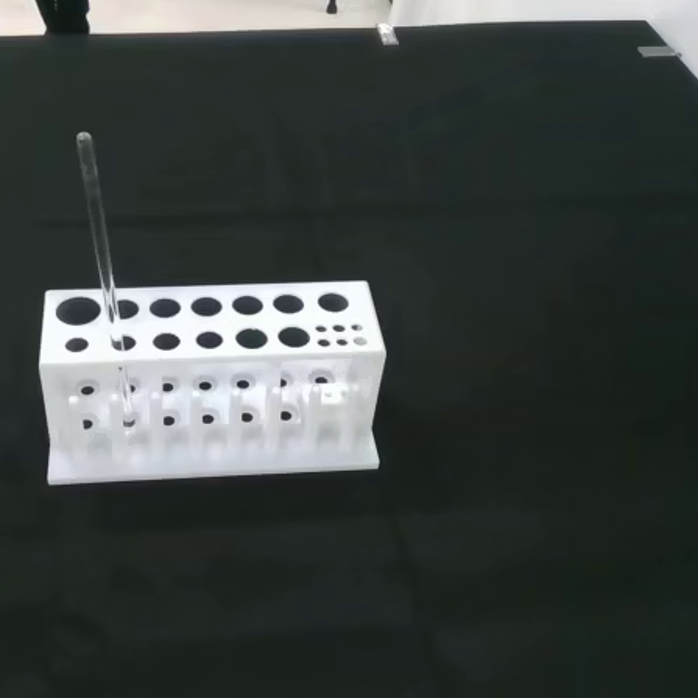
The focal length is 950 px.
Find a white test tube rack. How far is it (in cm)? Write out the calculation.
Pixel: (256, 379)
Opposite edges: (43, 387), (380, 377)
Apparent size = √((380 − 43)² + (387 − 377)²) = 337 px
Actual size ≈ 22.6 cm
Depth = focal length × actual size / apparent size = 950 × 22.6 / 337 = 63.7 cm
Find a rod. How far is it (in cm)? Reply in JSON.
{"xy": [86, 145], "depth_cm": 51.5}
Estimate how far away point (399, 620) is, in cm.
59.2
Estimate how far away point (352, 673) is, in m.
0.566
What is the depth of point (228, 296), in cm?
66.2
